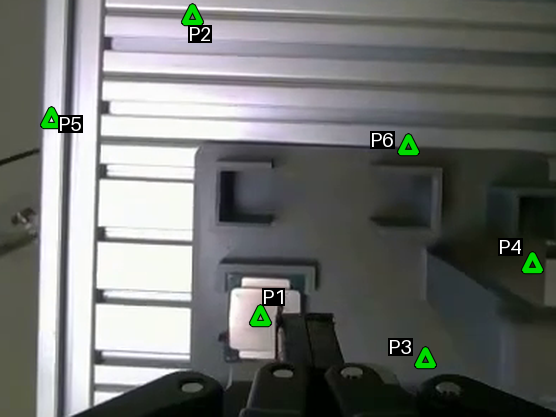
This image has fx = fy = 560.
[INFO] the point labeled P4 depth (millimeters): 353
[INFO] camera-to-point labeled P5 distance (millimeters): 343
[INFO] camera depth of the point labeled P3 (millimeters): 358
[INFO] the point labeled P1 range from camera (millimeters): 338
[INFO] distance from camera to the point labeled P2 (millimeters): 340
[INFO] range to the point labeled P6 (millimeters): 349
